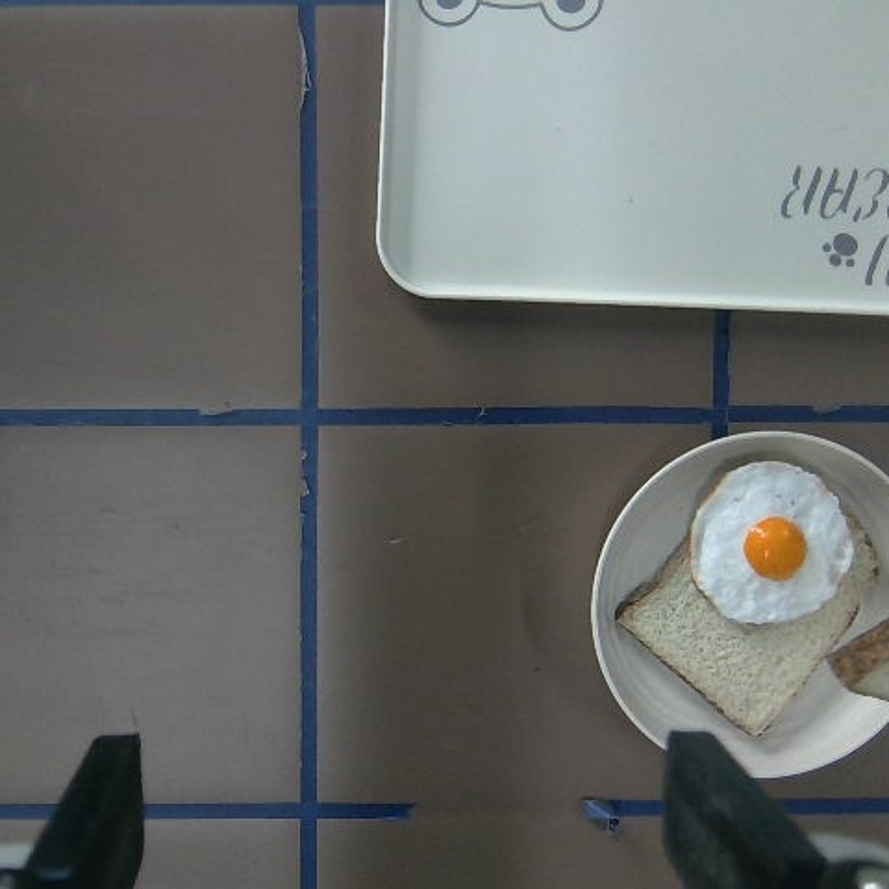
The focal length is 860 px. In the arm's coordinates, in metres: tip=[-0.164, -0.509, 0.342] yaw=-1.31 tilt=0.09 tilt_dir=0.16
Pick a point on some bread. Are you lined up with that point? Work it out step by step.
Bread: pixel (751, 667)
Where the gripper would land: (350, 530)
Error right in the picture ~ 0.229 m
Error up in the picture ~ -0.083 m
Picture right, in the arm's axes = (cos(yaw), sin(yaw)) = (cos(-1.31), sin(-1.31)) = (0.258, -0.966)
Picture up, in the arm's axes = (-sin(yaw), cos(yaw)) = (0.966, 0.258)
Move = error right * picture right + error up * picture up = 0.229 * (0.258, -0.966) + (-0.083) * (0.966, 0.258) = (-0.021, -0.243) m
New position = tip + move = (-0.164, -0.509) + (-0.021, -0.243) = (-0.185, -0.752) m
Length of the move = sqrt((-0.021)**2 + (-0.243)**2) = 0.244 m
Lined up (within 0.02 m)? 0.244 >= 0.02, so no
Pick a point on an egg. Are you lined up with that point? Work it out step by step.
Egg: pixel (771, 532)
Where the gripper would land: (350, 530)
Error right in the picture ~ 0.234 m
Error up in the picture ~ -0.002 m
Picture right, in the arm's axes = (cos(yaw), sin(yaw)) = (cos(-1.31), sin(-1.31)) = (0.258, -0.966)
Picture up, in the arm's axes = (-sin(yaw), cos(yaw)) = (0.966, 0.258)
Move = error right * picture right + error up * picture up = 0.234 * (0.258, -0.966) + (-0.002) * (0.966, 0.258) = (0.058, -0.227) m
New position = tip + move = (-0.164, -0.509) + (0.058, -0.227) = (-0.106, -0.736) m
Length of the move = sqrt(0.058**2 + (-0.227)**2) = 0.234 m
Lined up (within 0.02 m)? 0.234 >= 0.02, so no
